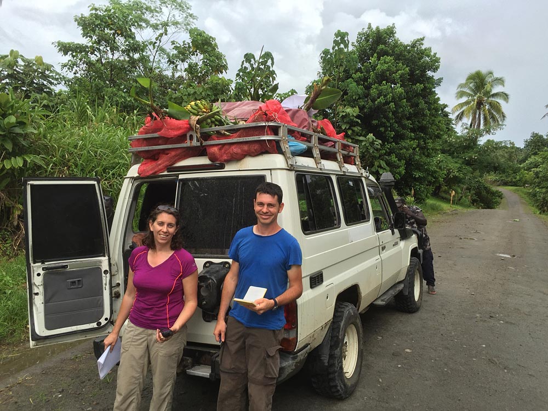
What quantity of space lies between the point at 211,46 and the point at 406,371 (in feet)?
30.1

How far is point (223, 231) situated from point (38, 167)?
4671 mm

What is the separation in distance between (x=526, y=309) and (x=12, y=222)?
7745 millimetres

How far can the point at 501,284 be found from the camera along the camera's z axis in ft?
23.3

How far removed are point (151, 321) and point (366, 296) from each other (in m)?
2.12

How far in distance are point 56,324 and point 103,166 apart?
413 centimetres

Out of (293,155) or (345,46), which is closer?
(293,155)

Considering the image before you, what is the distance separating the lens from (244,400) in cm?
244

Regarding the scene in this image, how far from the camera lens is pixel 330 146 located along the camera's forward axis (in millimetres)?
3775

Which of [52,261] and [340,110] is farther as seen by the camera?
[340,110]

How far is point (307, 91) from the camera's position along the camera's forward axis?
41.9ft

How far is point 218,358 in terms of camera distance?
8.14ft

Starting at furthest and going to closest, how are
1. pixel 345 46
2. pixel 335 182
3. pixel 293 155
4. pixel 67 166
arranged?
pixel 67 166 → pixel 345 46 → pixel 335 182 → pixel 293 155

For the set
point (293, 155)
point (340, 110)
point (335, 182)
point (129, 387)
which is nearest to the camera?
point (129, 387)

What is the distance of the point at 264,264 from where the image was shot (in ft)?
7.64

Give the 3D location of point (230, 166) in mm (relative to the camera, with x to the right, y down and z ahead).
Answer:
(-312, -284, 2789)

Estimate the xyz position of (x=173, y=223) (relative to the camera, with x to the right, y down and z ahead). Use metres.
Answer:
(-0.64, 0.11, 2.46)

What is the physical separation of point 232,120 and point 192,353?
189 centimetres

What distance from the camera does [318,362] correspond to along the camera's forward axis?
118 inches

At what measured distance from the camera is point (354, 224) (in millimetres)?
3703

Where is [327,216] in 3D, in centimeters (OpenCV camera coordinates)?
(46, 9, 325)

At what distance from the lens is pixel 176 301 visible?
2465 mm

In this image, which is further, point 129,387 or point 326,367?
point 326,367
